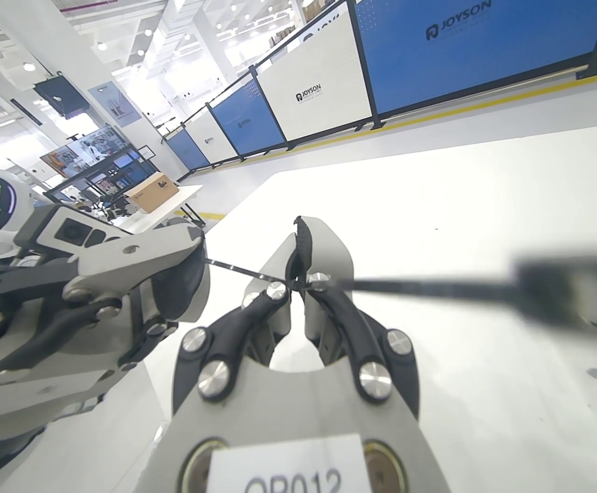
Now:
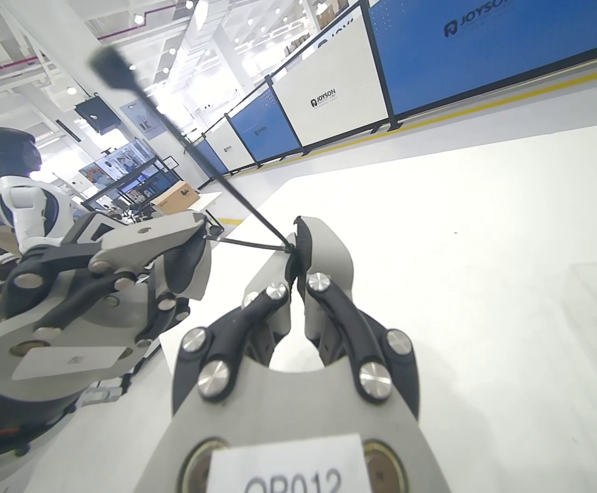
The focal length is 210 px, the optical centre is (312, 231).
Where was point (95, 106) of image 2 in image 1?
[59, 86]
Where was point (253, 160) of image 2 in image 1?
[235, 153]
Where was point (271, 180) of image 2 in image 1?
[255, 175]
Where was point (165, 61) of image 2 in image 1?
[140, 43]
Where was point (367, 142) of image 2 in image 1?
[351, 140]
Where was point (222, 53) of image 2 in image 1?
[203, 39]
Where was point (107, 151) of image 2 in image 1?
[73, 137]
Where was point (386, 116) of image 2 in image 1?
[370, 114]
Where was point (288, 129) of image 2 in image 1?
[272, 122]
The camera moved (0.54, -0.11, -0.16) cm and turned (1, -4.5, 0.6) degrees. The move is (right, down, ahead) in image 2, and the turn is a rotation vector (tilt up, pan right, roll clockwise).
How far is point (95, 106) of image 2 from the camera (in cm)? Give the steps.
In image 1: (59, 86)
Lens distortion: too large to triangulate
Depth by eye ~ 304.4 cm
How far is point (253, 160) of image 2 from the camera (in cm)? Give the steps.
In image 1: (235, 153)
Lens distortion: small
Without the rotation = (235, 153) rotated by (-1, 4.5, -0.6) degrees = (253, 160)
Parallax in x = 253 - 253 = 0 px, too small to triangulate
Depth by eye ~ 354.0 cm
